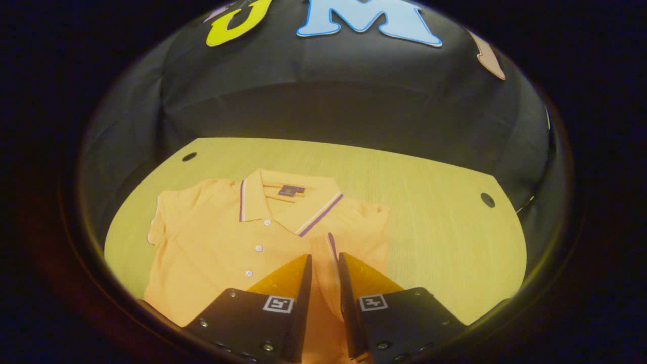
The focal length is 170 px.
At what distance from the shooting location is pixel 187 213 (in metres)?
0.205

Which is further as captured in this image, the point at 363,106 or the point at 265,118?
the point at 265,118

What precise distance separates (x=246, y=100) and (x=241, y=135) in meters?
0.127

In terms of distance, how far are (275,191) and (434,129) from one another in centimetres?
38.6

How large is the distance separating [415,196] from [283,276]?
0.821 feet

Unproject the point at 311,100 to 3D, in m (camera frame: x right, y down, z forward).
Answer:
(-0.029, -0.225, 0.323)

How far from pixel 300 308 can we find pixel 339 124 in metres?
0.380

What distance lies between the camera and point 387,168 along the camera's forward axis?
314mm

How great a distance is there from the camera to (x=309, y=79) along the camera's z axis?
0.938ft

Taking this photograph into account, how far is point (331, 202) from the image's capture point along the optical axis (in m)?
0.235

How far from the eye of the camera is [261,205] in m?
0.228

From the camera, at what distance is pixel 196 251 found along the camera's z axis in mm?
159

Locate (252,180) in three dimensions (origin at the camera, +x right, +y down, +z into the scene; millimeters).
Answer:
(-126, -13, 265)

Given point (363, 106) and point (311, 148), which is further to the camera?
point (311, 148)

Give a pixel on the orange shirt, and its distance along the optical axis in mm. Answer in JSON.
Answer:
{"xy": [217, 253], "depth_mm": 165}

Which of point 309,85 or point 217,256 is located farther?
point 309,85

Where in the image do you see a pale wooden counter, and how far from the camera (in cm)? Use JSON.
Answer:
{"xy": [429, 202], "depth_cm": 23.9}

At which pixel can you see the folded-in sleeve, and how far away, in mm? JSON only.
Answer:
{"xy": [331, 253], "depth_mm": 174}

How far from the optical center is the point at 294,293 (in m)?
0.079

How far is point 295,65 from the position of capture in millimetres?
264
